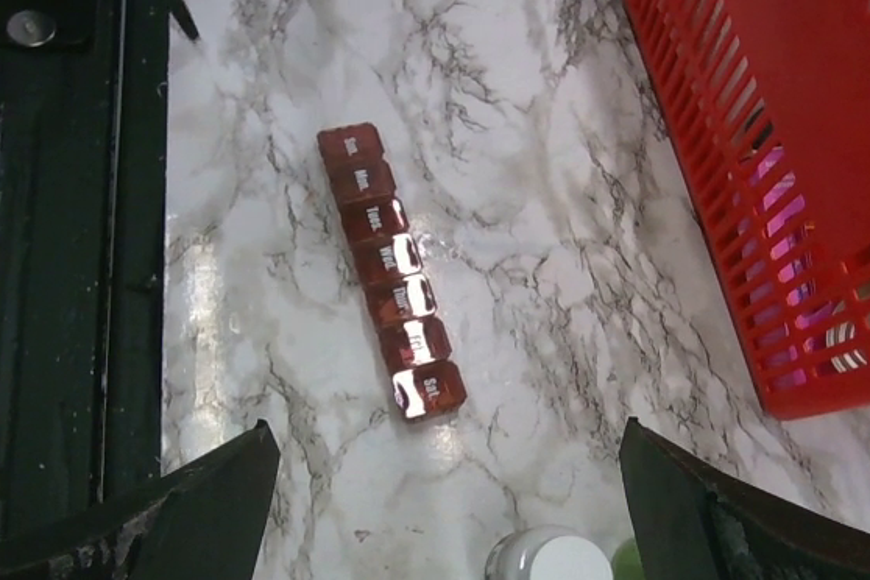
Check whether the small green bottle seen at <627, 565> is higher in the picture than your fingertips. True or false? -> False.
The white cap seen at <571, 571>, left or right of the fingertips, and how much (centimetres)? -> 5.1 centimetres to the right, approximately.
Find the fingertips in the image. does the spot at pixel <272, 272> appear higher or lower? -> In the image, the spot at pixel <272, 272> appears higher than the fingertips.
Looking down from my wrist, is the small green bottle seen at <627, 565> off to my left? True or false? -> False
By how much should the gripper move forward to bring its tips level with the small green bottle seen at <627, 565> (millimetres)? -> It's 54 millimetres.
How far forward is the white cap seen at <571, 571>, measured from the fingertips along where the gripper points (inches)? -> Approximately 0.9 inches.
